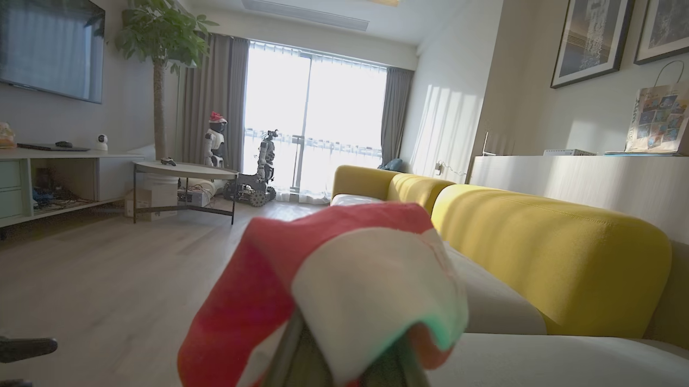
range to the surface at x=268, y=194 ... 12 feet
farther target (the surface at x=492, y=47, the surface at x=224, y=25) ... The surface at x=224, y=25
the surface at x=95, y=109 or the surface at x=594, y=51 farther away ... The surface at x=95, y=109
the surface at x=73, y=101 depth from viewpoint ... 6 feet
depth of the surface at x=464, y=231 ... 4 feet
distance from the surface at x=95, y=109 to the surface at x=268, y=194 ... 6 feet
